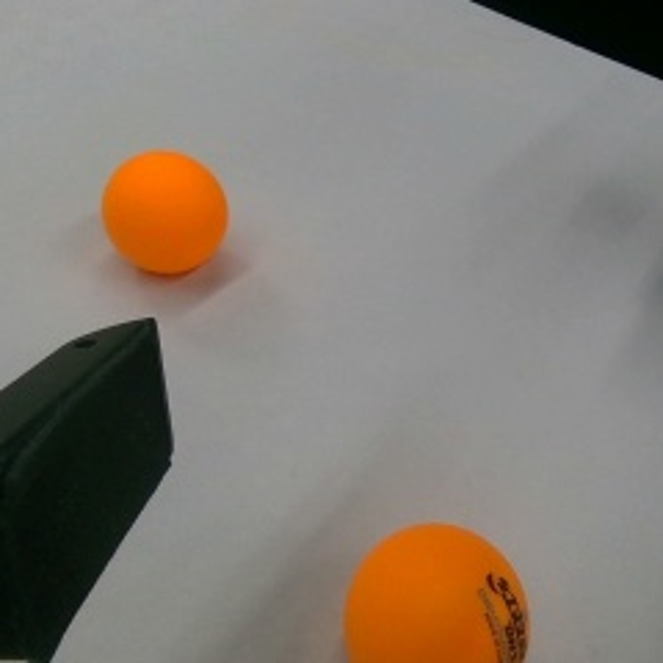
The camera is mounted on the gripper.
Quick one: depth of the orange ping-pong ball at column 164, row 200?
18.8 centimetres

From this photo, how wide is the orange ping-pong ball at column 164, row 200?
3.8 centimetres

